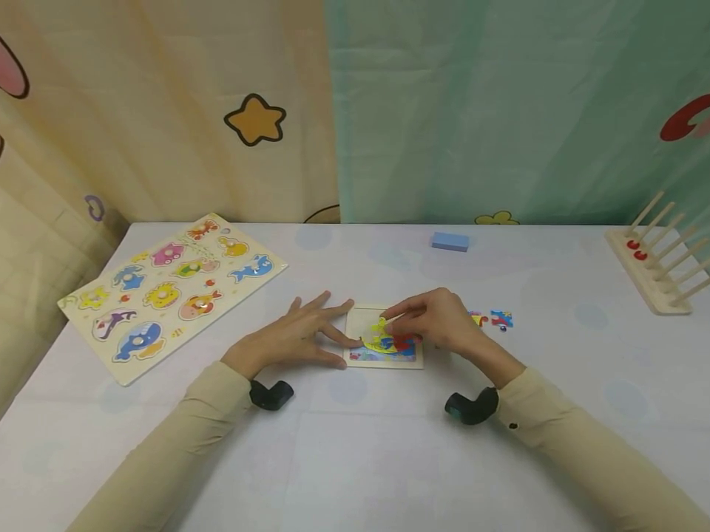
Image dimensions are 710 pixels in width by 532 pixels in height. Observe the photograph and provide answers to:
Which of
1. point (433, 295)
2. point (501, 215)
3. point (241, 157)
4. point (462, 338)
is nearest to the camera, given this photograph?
point (462, 338)

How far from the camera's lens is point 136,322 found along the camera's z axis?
1.707ft

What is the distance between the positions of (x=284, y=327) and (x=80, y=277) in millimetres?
434

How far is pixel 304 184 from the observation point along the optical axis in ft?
1.99

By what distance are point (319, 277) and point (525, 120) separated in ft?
1.32

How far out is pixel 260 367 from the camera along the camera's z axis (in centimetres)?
39.7

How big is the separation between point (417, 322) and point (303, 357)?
14.9cm

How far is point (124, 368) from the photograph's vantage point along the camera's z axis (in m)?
0.47

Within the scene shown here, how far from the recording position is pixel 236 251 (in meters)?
0.61

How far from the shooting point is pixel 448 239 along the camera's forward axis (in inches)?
23.96

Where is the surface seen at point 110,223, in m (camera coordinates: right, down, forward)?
(-0.497, -0.096, 0.704)

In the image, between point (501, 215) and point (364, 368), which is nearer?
point (364, 368)

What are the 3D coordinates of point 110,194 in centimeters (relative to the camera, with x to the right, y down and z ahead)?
(-44.0, -14.2, 62.3)

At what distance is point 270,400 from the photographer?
42.0cm

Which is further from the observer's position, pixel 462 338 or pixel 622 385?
pixel 622 385

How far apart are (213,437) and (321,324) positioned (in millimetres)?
178

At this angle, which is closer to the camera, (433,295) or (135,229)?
(433,295)

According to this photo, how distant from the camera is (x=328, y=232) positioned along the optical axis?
64.6 centimetres

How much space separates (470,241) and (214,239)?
460mm

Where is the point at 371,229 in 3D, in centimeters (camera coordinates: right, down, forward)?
(3.3, -7.6, 65.3)

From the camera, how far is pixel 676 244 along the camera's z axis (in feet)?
1.74

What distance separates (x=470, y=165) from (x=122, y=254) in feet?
2.03

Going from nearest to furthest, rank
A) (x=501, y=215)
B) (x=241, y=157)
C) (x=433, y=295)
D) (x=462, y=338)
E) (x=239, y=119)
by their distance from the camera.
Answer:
1. (x=462, y=338)
2. (x=433, y=295)
3. (x=239, y=119)
4. (x=241, y=157)
5. (x=501, y=215)
